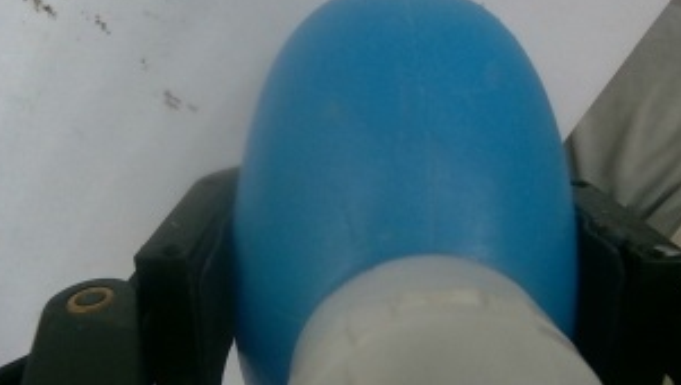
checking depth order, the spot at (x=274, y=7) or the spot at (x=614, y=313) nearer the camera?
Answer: the spot at (x=614, y=313)
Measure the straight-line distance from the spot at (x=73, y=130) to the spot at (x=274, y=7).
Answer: about 0.11 metres
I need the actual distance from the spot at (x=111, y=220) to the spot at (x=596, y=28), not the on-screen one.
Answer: about 0.24 metres
